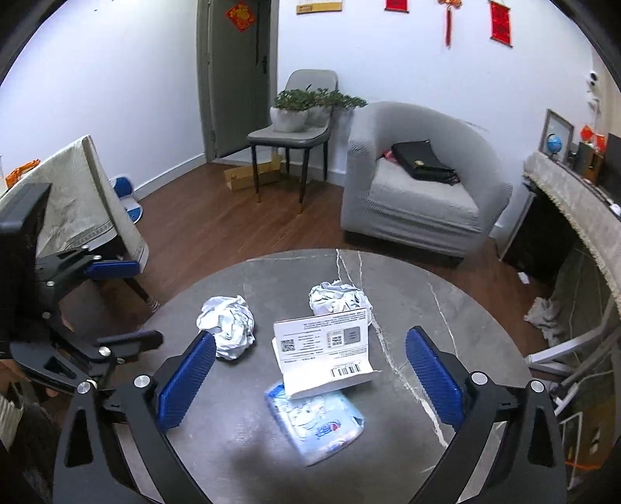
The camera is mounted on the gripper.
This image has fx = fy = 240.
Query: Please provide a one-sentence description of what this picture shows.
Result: Black grippers with blue pads are positioned around a round grey table holding crumpled white items, an open white box and a blue-and-white packet, with an armchair and potted plants in the room behind.
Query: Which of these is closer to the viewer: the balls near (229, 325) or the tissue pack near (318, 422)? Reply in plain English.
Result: I'd say the tissue pack.
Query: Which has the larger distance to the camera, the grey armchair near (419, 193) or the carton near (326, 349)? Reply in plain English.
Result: Probably the grey armchair.
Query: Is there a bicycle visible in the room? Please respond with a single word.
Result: No
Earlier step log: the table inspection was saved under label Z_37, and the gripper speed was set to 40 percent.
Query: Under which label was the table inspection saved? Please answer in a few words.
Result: Label Z_37
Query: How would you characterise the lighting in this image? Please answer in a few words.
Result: Bright and fairly even
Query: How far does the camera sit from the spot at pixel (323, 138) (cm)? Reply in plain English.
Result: Somewhere near 121.0 centimetres.
